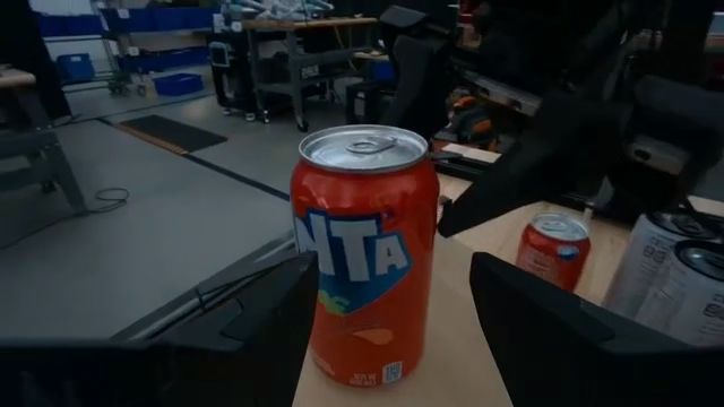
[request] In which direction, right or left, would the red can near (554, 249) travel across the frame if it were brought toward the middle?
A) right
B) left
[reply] B
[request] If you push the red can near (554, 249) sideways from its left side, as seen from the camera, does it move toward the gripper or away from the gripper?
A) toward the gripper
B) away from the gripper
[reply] B
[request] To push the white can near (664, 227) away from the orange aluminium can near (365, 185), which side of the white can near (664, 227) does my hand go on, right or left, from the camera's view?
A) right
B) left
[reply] B
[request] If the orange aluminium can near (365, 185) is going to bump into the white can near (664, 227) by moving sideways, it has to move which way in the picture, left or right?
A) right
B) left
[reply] A
